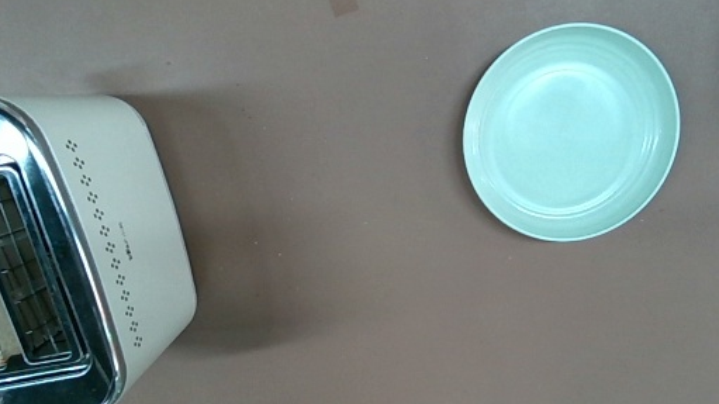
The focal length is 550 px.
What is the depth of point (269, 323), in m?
0.586
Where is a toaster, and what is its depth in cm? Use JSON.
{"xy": [51, 182], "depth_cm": 37.1}
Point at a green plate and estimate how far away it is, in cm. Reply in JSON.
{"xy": [573, 130], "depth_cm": 51.7}
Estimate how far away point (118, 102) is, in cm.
50.7
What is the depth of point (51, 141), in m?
0.378
